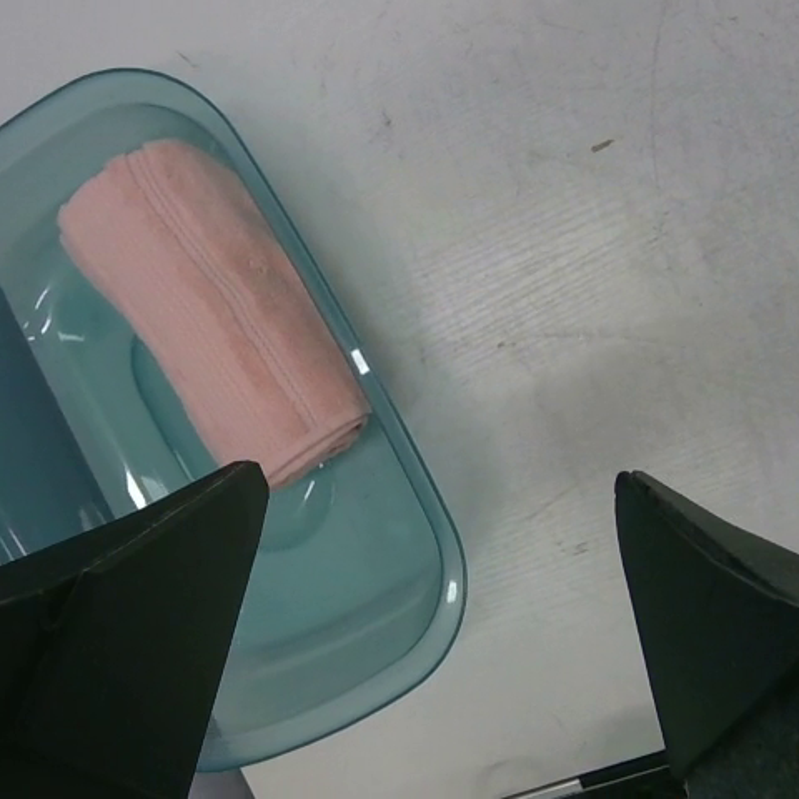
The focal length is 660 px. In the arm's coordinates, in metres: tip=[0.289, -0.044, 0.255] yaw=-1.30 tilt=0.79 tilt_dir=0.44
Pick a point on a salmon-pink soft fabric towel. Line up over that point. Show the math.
Salmon-pink soft fabric towel: at (165, 232)
Spot straight below the gripper: (528, 392)
Gap right in the image ≈ -0.179 m
Gap up in the image ≈ 0.086 m
Image right, in the arm's axes = (cos(yaw), sin(yaw)) = (cos(-1.30), sin(-1.30)) = (0.267, -0.964)
Image up, in the arm's axes = (-sin(yaw), cos(yaw)) = (0.964, 0.267)
Move = gap right × image right + gap up × image up = -0.179 × (0.267, -0.964) + 0.086 × (0.964, 0.267) = (0.035, 0.196) m
Target = tip + move = (0.289, -0.044) + (0.035, 0.196) = (0.324, 0.152) m
Length of the move = √(0.035² + 0.196²) = 0.199 m
Lined up already (within 0.02 m)? 0.199 ≥ 0.02, so no
